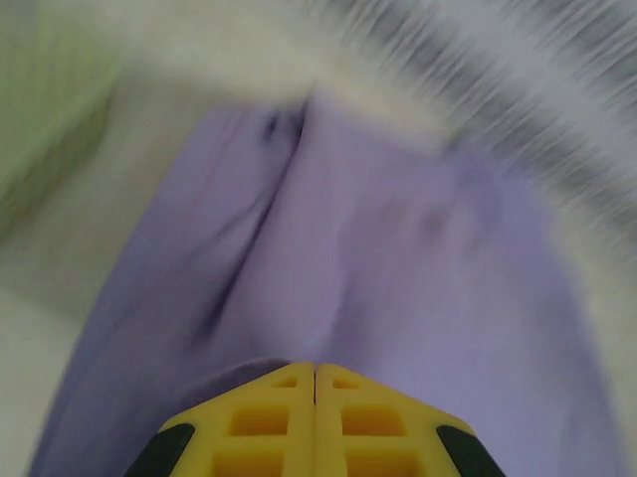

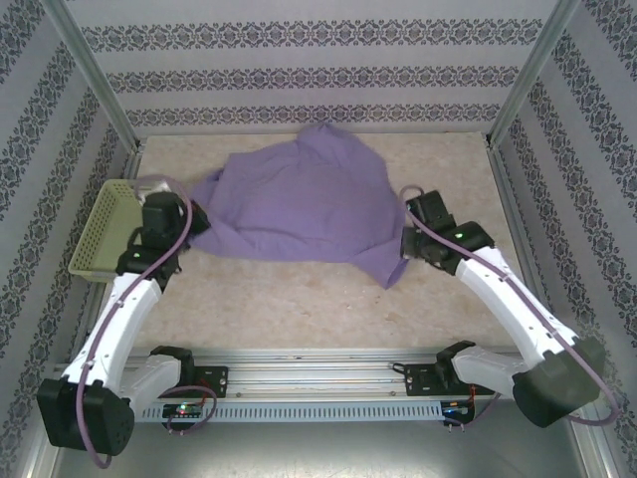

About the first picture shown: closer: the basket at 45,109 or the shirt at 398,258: The basket.
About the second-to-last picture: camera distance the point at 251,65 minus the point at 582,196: -0.171 meters.
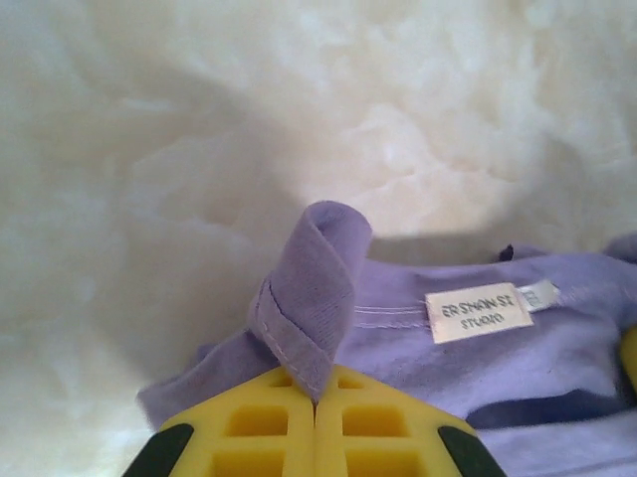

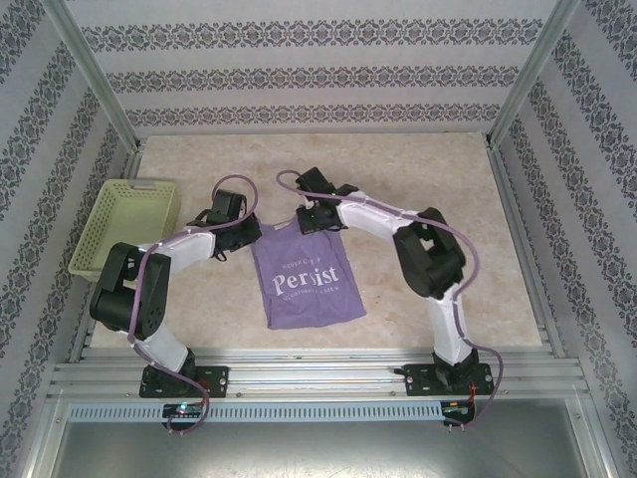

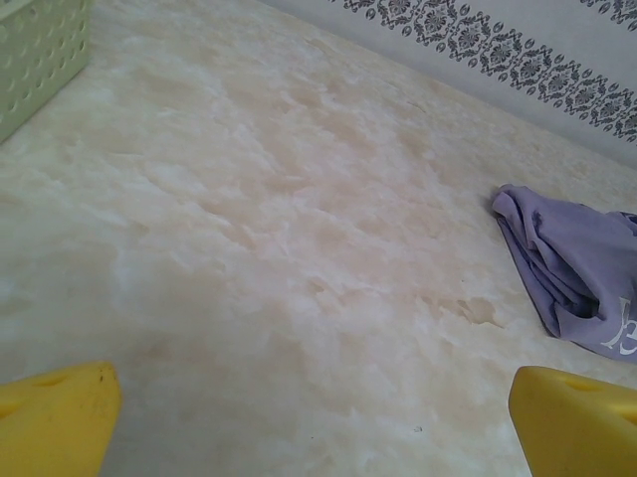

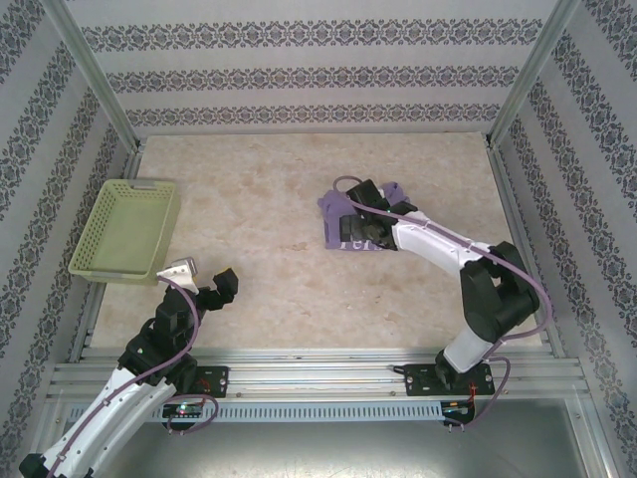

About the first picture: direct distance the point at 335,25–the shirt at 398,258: 0.309 meters.
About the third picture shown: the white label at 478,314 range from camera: 0.135 meters.
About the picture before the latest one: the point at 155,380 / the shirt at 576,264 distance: 0.351 meters.
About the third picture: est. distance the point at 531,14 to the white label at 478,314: 0.157 meters.
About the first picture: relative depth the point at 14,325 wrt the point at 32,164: 0.033 meters.
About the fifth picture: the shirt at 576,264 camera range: 0.344 meters.
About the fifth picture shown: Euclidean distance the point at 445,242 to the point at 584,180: 0.395 meters.
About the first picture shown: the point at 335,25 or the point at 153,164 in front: The point at 153,164.
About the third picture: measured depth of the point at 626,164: 0.228 meters.
